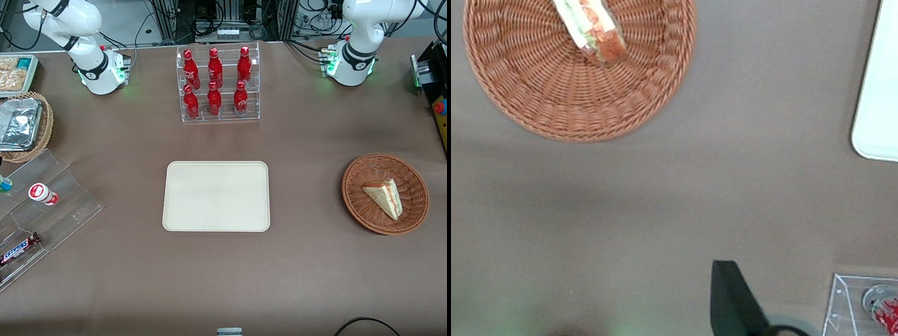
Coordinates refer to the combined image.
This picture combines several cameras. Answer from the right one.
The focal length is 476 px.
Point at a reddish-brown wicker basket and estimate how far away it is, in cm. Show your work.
Position in the image: (510, 62)
Edges: (464, 10), (695, 36)
Span in pixels = sqrt((695 - 464)^2 + (36 - 10)^2) = 232 px
Actual span ≈ 29.1 cm
Distance = focal length * actual span / span in pixels = 476 * 29.1 / 232 = 59.7 cm
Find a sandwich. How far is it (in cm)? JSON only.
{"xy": [580, 9], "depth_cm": 53.7}
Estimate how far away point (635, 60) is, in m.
0.646
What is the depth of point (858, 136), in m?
0.669
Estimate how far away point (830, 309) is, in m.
0.726
